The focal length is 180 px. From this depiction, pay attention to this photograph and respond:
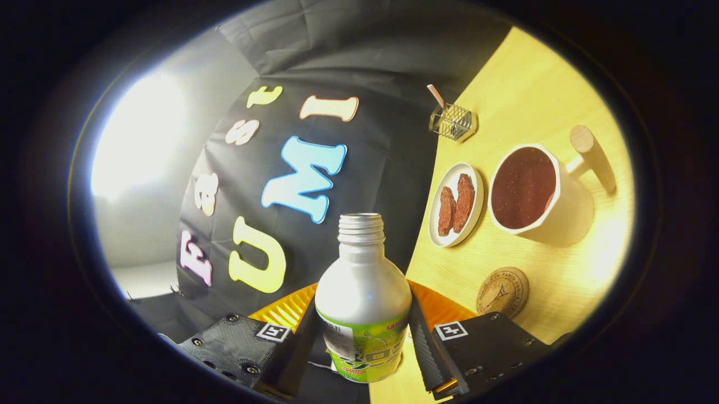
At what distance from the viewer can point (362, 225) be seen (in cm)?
10.2

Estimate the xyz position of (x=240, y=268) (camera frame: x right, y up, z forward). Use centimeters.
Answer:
(-49.5, -30.6, 60.3)

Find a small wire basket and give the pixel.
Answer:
[452,122]

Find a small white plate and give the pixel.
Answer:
(456,204)

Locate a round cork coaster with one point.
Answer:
(502, 292)

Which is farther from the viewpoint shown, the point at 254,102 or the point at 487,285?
the point at 254,102

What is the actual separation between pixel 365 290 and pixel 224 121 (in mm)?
1344

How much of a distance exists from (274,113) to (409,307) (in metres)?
1.025

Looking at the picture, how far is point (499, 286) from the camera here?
156 mm

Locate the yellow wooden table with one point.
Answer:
[541, 89]

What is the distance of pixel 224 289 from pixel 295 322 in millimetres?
877

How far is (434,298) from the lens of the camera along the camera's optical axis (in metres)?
0.100

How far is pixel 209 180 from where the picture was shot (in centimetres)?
74.0

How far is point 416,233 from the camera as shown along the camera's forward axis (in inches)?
22.90

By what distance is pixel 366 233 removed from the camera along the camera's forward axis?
101 mm

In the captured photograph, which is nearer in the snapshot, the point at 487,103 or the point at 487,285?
the point at 487,285

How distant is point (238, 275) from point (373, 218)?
2.595 feet

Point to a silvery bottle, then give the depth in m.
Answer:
(362, 292), 0.090 m

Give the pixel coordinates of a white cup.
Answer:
(537,190)

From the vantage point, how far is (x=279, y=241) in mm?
616

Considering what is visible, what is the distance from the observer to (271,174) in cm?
68.3

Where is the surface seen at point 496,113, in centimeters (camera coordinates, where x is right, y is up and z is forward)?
(27.4, 21.2, 25.4)

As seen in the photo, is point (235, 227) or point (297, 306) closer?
point (297, 306)
